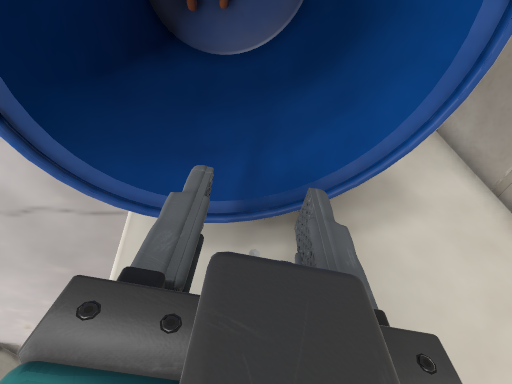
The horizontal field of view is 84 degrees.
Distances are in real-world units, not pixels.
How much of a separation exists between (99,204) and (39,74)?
518 millimetres

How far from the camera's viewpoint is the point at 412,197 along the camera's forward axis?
42.8 centimetres

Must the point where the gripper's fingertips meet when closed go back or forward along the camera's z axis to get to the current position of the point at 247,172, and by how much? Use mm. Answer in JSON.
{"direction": "forward", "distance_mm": 146}

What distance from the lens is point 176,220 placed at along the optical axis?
0.107 meters

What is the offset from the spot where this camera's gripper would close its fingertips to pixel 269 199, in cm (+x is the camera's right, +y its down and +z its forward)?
(1.3, 0.4, 12.5)

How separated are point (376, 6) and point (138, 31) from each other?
272 mm

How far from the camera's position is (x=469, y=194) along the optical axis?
0.442 meters

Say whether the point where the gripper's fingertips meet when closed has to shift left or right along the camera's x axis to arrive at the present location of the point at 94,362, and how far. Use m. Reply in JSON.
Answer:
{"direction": "left", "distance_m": 0.031}

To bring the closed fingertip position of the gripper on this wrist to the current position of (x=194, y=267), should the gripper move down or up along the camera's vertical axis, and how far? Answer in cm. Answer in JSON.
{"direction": "down", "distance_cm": 2.8}

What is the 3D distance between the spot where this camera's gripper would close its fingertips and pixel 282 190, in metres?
0.126

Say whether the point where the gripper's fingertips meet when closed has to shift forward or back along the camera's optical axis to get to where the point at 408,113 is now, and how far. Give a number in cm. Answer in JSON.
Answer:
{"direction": "forward", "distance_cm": 7.3}

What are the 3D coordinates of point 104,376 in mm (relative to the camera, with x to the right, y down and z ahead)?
(-28, 34, 52)

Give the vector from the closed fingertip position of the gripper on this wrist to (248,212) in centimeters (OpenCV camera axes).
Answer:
(-0.8, 1.7, 12.6)

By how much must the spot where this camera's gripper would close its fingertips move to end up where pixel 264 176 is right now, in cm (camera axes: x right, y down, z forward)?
(0.9, -2.0, 13.9)

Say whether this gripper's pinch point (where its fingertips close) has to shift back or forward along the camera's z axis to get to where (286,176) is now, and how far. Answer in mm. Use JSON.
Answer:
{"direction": "forward", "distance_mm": 132}

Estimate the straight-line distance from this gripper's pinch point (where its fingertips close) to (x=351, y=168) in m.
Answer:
0.138

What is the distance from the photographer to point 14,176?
593 millimetres

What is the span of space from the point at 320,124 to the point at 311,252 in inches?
8.16

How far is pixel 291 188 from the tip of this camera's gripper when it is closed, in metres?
0.126

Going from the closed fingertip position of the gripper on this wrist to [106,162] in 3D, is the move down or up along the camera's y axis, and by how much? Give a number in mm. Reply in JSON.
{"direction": "up", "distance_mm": 29}
